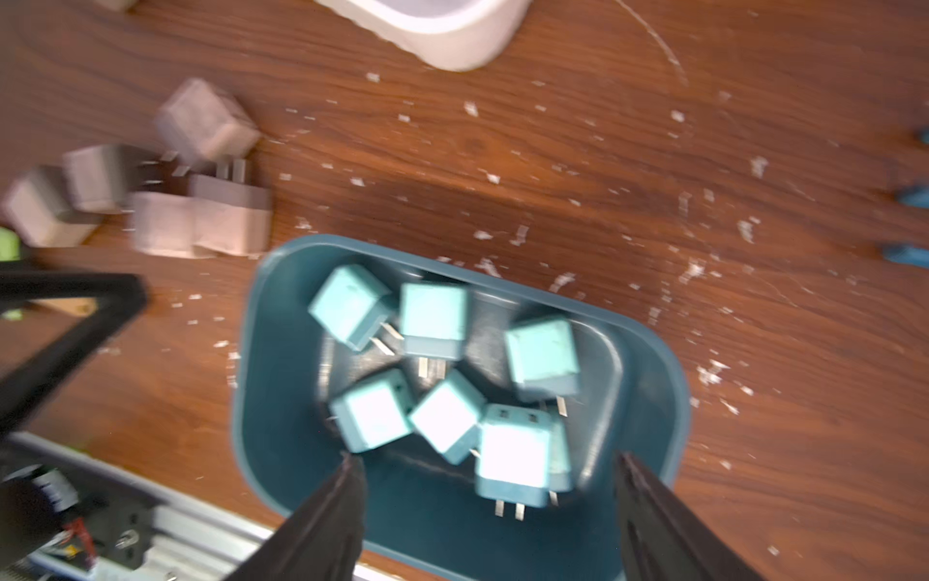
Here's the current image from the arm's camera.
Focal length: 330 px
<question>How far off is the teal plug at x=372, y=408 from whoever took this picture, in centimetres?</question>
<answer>21.9 centimetres.</answer>
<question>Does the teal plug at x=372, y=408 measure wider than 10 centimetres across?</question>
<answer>Nope.</answer>
